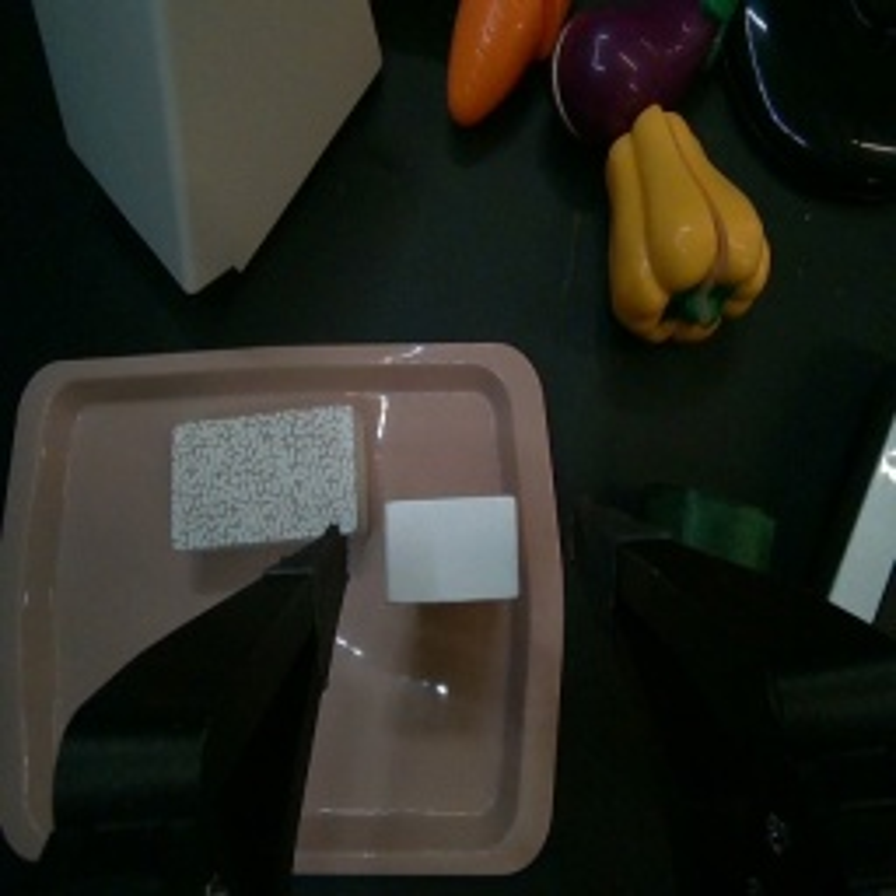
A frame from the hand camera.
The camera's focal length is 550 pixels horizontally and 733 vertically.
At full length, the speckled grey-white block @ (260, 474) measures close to 61 millimetres.
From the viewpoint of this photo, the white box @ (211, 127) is 168 millimetres away.
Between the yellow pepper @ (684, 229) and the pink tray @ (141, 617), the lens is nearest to the yellow pepper.
